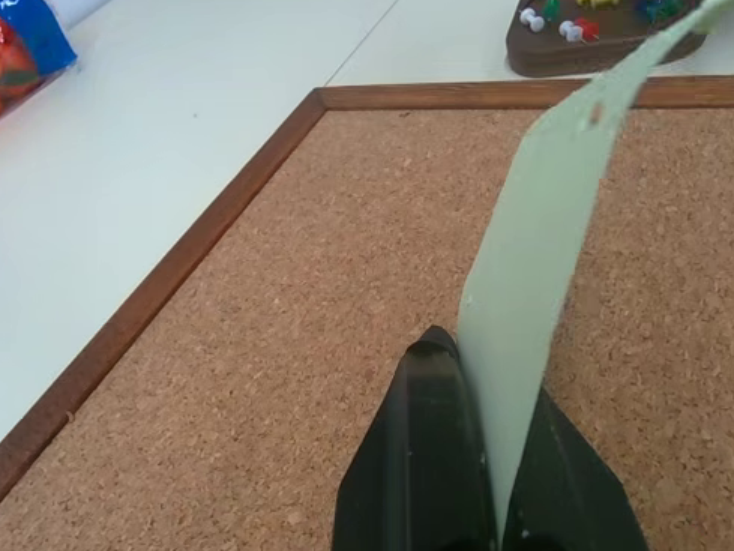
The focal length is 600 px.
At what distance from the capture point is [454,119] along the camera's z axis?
0.251 metres

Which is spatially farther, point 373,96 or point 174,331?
point 373,96

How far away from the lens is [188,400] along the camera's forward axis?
0.188 metres

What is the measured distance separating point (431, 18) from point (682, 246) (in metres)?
0.263

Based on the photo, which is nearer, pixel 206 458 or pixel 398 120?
pixel 206 458

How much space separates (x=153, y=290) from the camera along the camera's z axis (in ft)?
0.769

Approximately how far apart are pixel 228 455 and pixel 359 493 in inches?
4.37

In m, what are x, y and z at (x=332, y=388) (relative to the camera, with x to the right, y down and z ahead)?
(-0.010, 0.033, 0.172)

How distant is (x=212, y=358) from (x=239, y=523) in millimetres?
62

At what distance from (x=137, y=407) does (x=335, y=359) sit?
0.069 m

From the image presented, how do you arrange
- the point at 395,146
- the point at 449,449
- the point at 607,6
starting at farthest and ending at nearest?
the point at 607,6 → the point at 395,146 → the point at 449,449

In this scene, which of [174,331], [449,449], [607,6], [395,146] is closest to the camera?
[449,449]

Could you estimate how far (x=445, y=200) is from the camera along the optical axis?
8.47 inches

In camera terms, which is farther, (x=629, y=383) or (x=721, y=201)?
(x=721, y=201)

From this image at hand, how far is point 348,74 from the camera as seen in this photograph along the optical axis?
352 mm

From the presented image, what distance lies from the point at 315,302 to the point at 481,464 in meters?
0.137

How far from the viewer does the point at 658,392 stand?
0.136m

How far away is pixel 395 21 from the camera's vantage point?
1.267 ft

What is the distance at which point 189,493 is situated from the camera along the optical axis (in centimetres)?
16.3

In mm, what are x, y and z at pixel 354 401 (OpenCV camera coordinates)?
(-3, 35, 165)

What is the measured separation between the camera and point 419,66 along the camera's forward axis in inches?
13.06

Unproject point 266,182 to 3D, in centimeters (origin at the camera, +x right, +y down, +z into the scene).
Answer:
(-4.4, -4.1, 26.7)

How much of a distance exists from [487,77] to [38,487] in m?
0.259
